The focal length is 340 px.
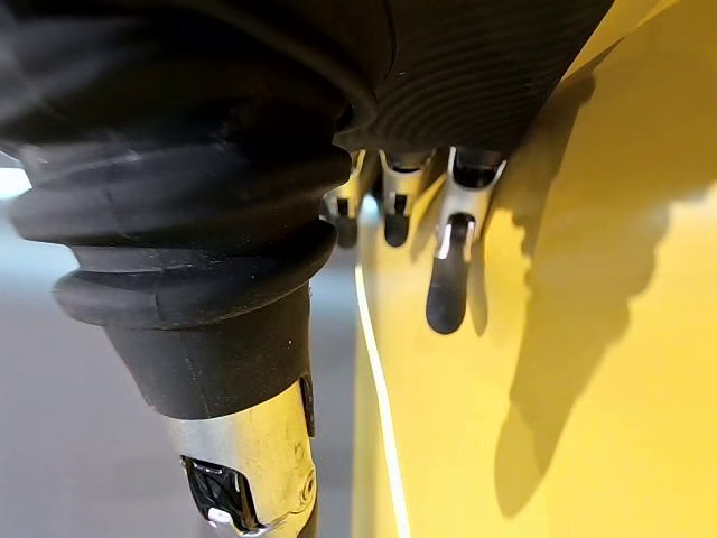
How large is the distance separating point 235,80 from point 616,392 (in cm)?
11.6

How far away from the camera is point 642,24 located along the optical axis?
0.321 ft

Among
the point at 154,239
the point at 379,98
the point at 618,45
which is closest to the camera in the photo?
the point at 154,239

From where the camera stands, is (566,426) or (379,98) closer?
(379,98)

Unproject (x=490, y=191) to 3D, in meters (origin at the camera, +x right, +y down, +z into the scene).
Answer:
(0.059, -0.039, 0.142)

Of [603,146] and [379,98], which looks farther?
[603,146]

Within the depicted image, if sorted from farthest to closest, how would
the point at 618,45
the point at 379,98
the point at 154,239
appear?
1. the point at 618,45
2. the point at 379,98
3. the point at 154,239

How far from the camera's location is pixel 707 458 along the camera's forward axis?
73 mm

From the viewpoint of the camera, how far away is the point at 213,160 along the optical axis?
48 mm

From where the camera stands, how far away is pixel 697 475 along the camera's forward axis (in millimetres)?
75

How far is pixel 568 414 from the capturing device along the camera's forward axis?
0.107 m

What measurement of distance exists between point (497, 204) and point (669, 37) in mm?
70

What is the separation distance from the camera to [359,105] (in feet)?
0.210

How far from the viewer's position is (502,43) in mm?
67

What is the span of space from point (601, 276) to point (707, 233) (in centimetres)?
2.7

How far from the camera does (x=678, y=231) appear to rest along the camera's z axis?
0.258 feet

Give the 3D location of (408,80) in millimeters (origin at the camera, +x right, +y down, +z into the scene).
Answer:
(13, -44, 72)

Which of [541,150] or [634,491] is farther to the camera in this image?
[541,150]

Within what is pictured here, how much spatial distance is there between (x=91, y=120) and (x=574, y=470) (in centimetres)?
14.8

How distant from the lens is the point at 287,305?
0.068 m

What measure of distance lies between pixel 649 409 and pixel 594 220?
54mm

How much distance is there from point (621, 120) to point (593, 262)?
0.151 feet

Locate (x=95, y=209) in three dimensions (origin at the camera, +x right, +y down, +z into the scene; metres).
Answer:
(-0.037, -0.011, 0.050)
